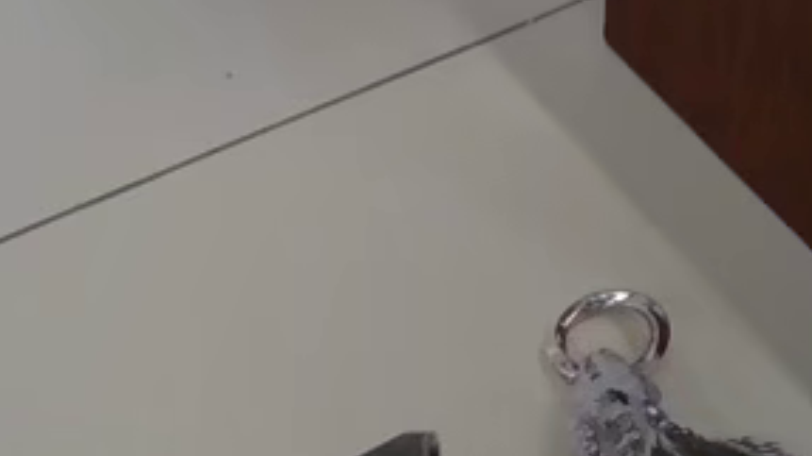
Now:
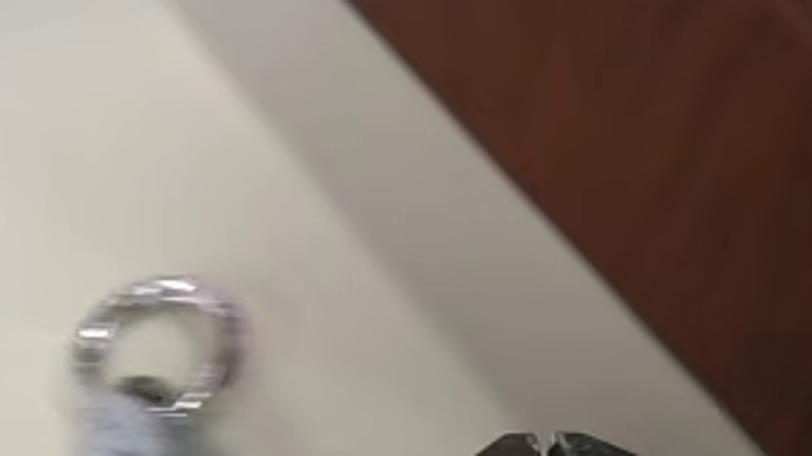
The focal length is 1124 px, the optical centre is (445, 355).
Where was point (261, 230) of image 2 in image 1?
[659, 260]
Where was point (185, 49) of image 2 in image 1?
[586, 142]
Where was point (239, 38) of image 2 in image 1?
[622, 134]
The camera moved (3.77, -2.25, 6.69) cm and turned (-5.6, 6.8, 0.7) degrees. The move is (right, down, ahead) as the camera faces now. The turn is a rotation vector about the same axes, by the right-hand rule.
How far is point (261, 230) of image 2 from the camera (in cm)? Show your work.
Same point in image 1: (659, 260)
Lens distortion: small
With the camera's turn undone = (659, 260) rotated by (5.6, -6.8, -0.7) degrees = (523, 148)
Disparity in x = 523 - 261 = 262 px
Pixels from centre = 523 - 445 = 78 px
Depth = (focal length × move right - pixels from centre × move ahead) / disparity = (1124 × 3.77 - 78 × 6.69) / 262 = (4237.48 - 521.82) / 262 = 3715.66 / 262 = 14.2 cm
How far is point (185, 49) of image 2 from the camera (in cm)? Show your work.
Same point in image 1: (586, 142)
Lens distortion: small
With the camera's turn undone = (586, 142) rotated by (5.6, -6.8, -0.7) degrees = (450, 27)
Disparity in x = 450 - 185 = 265 px
Pixels from centre = 450 - 445 = 5 px
Depth = (focal length × move right - pixels from centre × move ahead) / disparity = (1124 × 3.77 - 5 × 6.69) / 265 = (4237.48 - 33.45) / 265 = 4204.03 / 265 = 15.9 cm
